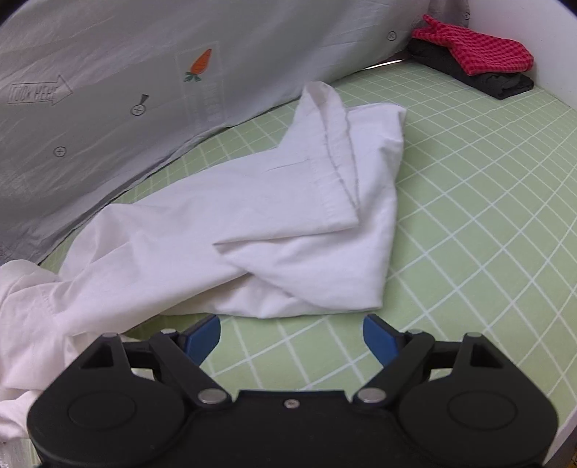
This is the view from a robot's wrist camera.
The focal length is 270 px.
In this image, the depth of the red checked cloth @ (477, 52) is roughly 40 cm.
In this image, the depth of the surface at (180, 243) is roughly 28 cm.
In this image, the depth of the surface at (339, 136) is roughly 32 cm.
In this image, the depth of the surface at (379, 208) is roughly 24 cm.
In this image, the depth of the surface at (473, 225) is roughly 23 cm.
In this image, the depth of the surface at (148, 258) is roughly 27 cm.
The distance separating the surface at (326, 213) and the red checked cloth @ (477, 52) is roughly 58 cm.
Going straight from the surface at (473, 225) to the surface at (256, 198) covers 24 cm.
